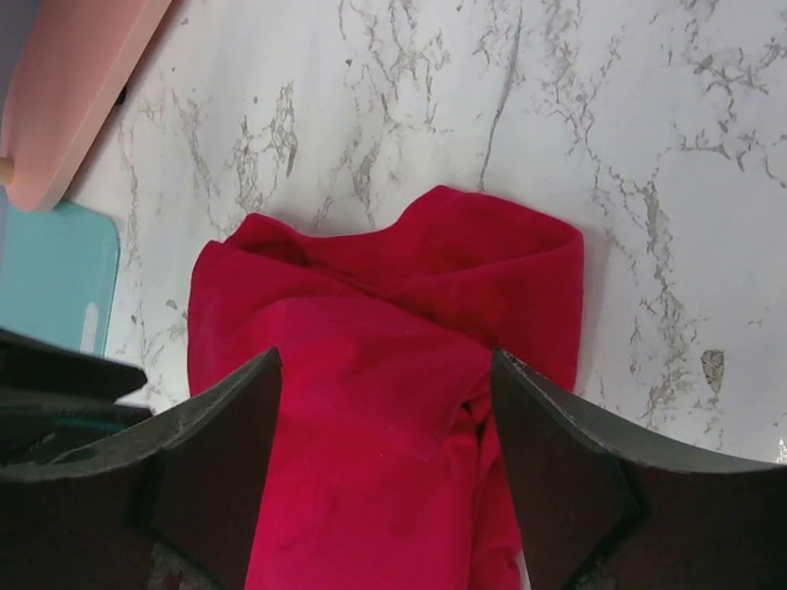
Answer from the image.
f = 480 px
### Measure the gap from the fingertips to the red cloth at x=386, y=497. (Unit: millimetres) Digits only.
88

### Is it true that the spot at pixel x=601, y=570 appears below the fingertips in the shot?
yes

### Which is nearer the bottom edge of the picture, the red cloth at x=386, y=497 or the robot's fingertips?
the red cloth at x=386, y=497

